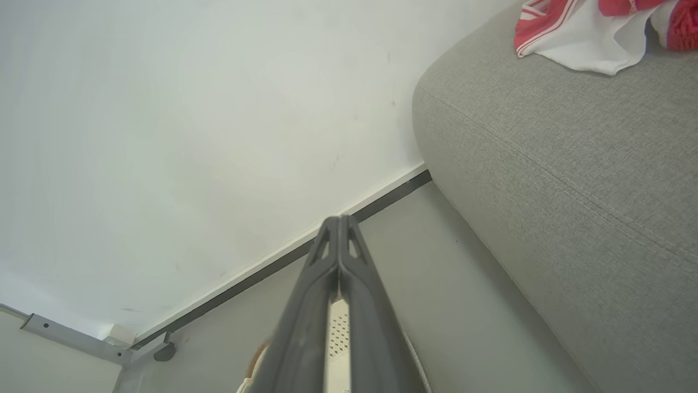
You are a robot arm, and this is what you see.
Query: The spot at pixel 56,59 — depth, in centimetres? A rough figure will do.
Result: about 44 centimetres
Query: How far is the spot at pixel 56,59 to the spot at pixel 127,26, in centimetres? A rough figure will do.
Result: about 15 centimetres
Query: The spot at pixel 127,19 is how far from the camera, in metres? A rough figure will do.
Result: about 0.43 metres
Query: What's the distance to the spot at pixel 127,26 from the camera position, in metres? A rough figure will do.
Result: about 0.44 metres
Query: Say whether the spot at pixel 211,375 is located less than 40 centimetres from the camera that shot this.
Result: no
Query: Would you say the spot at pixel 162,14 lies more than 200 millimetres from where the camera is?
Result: yes
